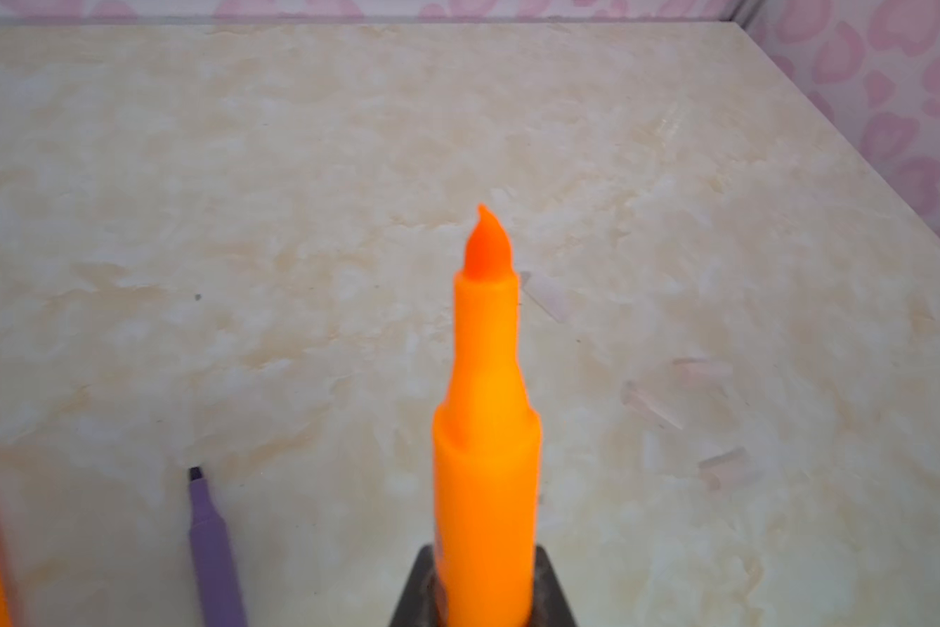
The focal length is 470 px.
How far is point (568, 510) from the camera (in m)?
0.27
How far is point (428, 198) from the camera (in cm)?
35.8
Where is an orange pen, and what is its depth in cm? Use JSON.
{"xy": [490, 422], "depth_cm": 6.0}
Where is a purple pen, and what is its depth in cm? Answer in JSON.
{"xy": [213, 560], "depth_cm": 20.8}
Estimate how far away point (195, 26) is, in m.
0.39
